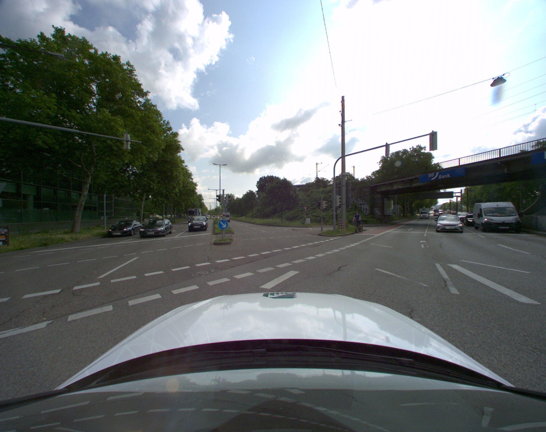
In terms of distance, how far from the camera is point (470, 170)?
22123 millimetres

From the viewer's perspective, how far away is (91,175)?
22017mm

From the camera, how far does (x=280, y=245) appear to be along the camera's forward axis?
35.6ft

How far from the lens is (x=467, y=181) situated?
2525cm

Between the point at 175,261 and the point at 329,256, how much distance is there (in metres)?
5.69

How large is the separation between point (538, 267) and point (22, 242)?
21987 mm

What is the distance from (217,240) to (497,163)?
26.5 metres

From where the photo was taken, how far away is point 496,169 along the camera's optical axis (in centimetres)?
2004

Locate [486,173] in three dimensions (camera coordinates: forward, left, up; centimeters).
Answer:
(2092, -2142, 414)

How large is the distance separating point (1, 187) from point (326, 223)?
42996 mm

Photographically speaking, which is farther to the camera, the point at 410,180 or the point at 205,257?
the point at 410,180

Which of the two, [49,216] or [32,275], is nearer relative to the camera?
[32,275]

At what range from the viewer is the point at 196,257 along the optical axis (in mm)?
8026

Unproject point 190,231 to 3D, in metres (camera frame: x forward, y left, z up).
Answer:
(21.77, 9.18, -1.77)

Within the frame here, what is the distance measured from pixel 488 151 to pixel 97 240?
1405 inches

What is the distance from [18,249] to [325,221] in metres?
31.2

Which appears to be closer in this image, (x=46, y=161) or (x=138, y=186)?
(x=46, y=161)

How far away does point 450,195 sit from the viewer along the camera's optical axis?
5848 cm

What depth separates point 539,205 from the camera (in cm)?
1939

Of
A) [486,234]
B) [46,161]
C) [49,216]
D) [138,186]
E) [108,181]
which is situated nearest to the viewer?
[486,234]

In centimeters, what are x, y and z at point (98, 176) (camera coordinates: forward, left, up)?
(2274, 1990, 420)

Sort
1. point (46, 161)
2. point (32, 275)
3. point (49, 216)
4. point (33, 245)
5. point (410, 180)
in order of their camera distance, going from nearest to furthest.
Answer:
point (32, 275) < point (33, 245) < point (46, 161) < point (410, 180) < point (49, 216)

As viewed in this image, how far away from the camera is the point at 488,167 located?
20.7m
